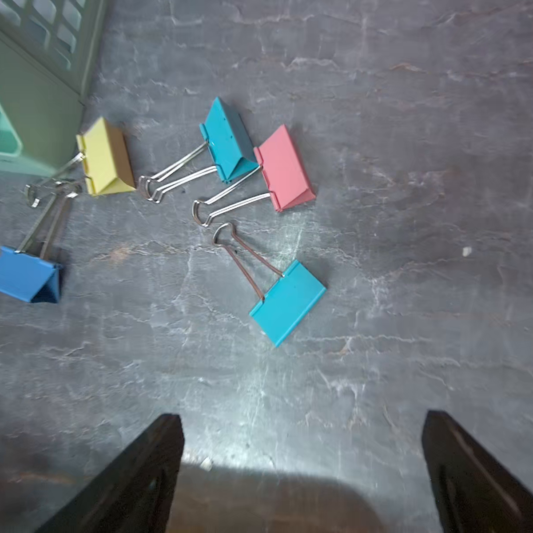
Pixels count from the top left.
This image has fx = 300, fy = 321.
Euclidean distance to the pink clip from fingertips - 17.6 cm
